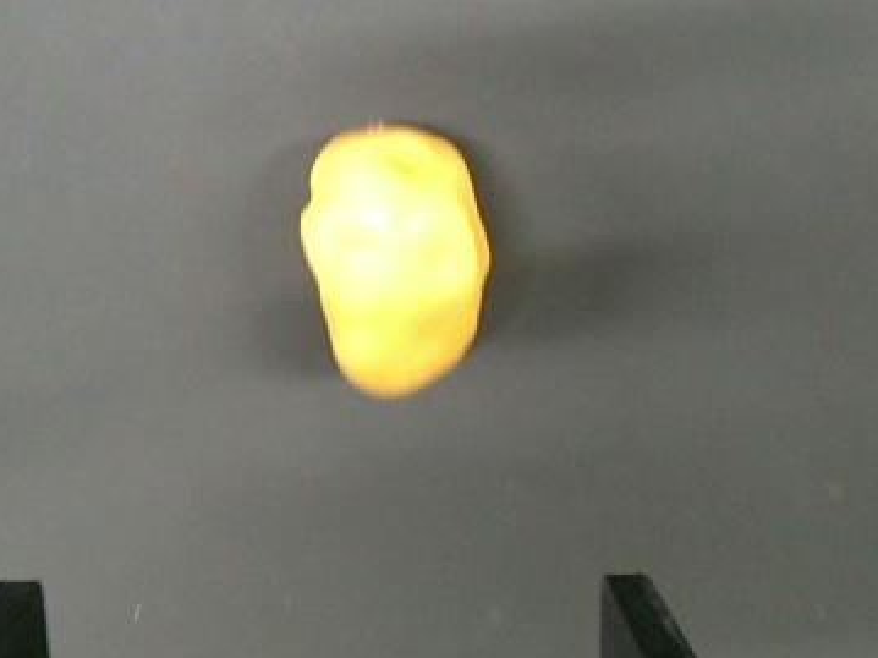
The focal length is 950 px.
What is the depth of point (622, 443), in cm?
39.2
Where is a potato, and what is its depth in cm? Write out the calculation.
Position in the image: (394, 258)
Edge pixels: (364, 129), (433, 382)
Size in the image = √((433 - 364)² + (382 - 129)²) = 262 px
Physical size ≈ 9.0 cm
Depth = focal length · physical size / size in the image = 950 · 9.0 / 262 = 32.6 cm
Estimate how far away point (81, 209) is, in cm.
35.2
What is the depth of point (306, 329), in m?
0.37
